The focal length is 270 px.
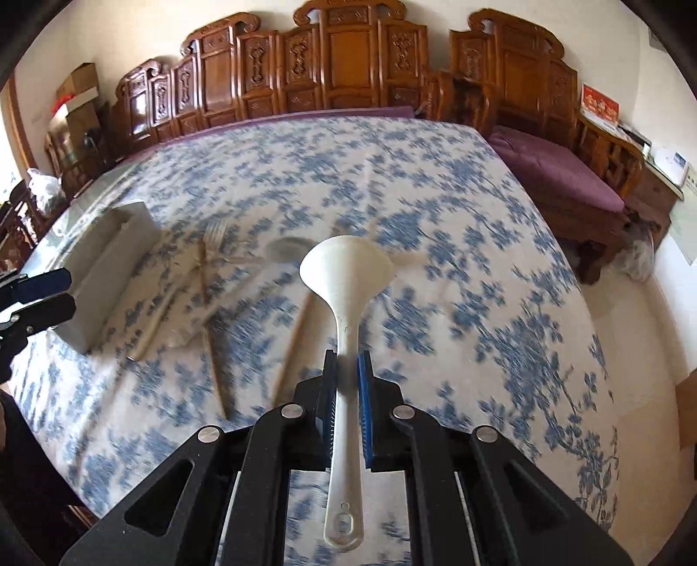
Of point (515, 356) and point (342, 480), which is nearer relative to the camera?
point (342, 480)

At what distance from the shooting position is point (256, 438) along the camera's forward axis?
0.065 meters

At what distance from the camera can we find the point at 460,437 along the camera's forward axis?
7.0 centimetres

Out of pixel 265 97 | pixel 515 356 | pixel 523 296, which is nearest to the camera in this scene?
pixel 515 356

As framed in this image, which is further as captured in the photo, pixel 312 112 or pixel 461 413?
pixel 312 112

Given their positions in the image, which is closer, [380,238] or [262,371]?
[262,371]

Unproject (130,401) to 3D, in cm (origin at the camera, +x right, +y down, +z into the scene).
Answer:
(-18.4, 9.2, 15.9)

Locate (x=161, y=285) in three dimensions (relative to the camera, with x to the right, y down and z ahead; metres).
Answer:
(-0.199, -0.009, 0.239)

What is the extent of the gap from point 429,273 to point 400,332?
0.218 ft

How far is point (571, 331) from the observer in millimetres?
177

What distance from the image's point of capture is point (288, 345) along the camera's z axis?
0.628 ft

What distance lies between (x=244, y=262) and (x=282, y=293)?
2.42 inches

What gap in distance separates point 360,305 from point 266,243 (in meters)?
0.165

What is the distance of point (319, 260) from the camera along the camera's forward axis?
0.154 m

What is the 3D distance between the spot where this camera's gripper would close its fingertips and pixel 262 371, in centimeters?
8.1

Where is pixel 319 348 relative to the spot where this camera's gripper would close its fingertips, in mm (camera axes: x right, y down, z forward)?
(-21, 3, 60)

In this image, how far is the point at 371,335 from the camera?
0.193 meters

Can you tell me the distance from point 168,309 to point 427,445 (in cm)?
25.1

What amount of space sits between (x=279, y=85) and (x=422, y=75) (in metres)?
0.678

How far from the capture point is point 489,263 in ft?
0.759

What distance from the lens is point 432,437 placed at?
0.066m

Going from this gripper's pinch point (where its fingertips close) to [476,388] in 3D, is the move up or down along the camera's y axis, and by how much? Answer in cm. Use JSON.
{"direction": "down", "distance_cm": 2.9}

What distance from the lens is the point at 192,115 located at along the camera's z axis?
43.22 inches

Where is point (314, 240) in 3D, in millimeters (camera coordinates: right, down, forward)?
(-32, -53, 263)

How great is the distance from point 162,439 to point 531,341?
0.296 m

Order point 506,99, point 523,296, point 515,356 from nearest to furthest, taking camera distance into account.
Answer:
1. point 515,356
2. point 523,296
3. point 506,99

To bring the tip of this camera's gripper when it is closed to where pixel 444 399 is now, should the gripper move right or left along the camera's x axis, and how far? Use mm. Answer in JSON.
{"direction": "right", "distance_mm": 63}
